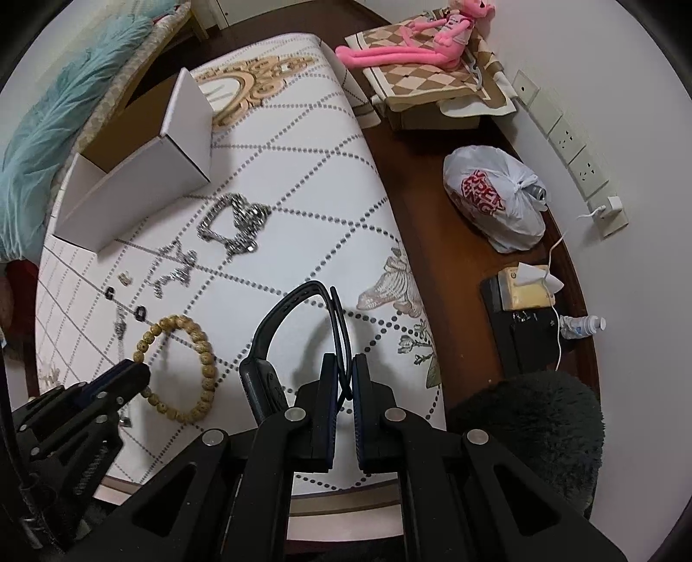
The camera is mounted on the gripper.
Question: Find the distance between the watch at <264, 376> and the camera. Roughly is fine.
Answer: 10 centimeters, roughly.

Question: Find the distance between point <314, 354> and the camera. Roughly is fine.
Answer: 16 centimeters, roughly.

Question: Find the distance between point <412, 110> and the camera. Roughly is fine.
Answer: 51 centimeters, roughly.

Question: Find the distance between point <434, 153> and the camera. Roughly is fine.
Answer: 67 centimeters, roughly.

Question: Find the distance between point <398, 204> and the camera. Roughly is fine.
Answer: 65 centimeters, roughly.

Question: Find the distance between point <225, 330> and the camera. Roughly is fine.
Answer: 17 centimeters, roughly.

